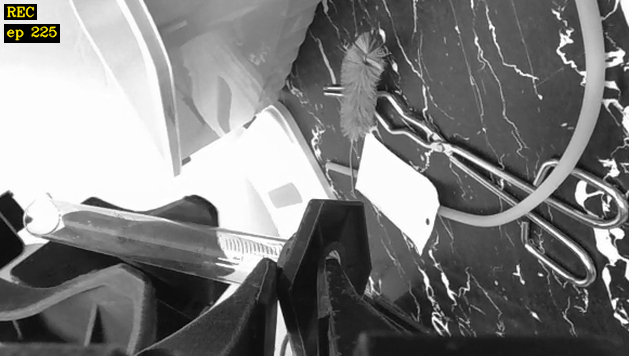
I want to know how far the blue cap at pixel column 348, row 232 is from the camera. 6.2 inches
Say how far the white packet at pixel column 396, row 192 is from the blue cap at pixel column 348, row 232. 9.3 inches
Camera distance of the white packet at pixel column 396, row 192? 15.1 inches
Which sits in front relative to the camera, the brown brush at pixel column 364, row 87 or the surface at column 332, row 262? The surface at column 332, row 262
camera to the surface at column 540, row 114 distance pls 9.3 inches
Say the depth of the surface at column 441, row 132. 12.3 inches
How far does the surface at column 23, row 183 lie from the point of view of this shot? 26.4 inches
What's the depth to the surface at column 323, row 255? 5.6 inches
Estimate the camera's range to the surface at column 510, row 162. 10.6 inches
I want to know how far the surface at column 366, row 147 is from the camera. 15.9 inches
